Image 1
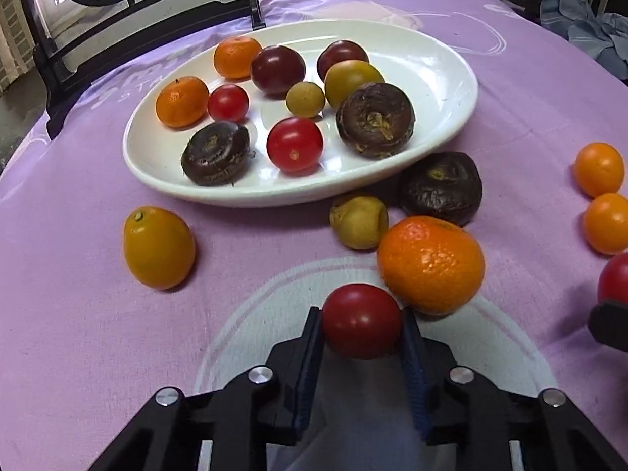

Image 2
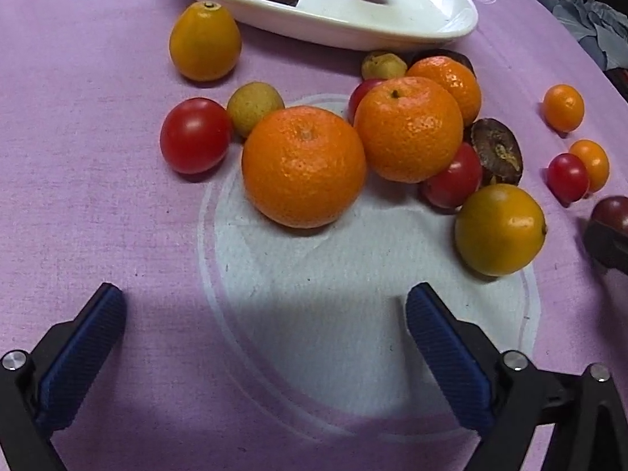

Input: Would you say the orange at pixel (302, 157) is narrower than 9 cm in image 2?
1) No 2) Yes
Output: 2
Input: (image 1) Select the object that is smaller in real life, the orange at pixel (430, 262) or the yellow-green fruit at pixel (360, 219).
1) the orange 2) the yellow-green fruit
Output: 2
